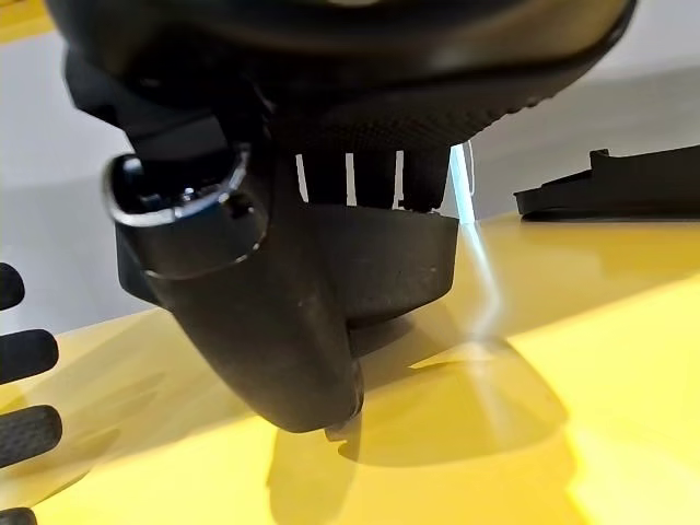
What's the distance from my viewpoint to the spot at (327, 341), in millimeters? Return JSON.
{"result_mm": 68}

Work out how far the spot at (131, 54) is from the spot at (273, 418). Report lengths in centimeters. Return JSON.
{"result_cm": 7.0}

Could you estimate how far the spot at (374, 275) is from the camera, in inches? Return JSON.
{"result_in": 3.7}

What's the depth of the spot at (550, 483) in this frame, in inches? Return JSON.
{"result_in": 2.6}

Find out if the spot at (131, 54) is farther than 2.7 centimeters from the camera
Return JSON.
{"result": true}

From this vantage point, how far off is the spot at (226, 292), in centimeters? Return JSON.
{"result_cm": 5.3}

